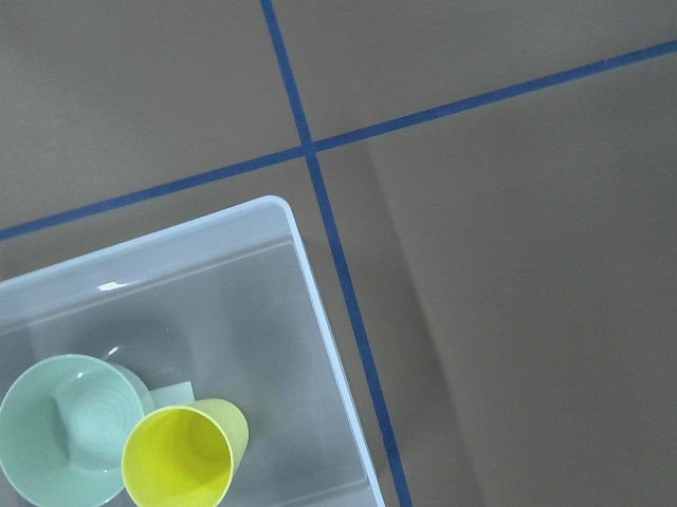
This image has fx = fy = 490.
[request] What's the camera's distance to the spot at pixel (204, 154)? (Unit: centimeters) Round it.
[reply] 43
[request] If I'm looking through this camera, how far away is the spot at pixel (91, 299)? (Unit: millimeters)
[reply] 429
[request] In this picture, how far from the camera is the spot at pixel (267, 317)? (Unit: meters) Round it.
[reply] 0.42
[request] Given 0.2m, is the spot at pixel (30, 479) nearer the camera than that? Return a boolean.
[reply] false
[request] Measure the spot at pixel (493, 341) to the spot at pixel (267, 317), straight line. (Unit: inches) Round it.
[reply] 7
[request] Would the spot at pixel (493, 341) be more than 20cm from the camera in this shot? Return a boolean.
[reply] true
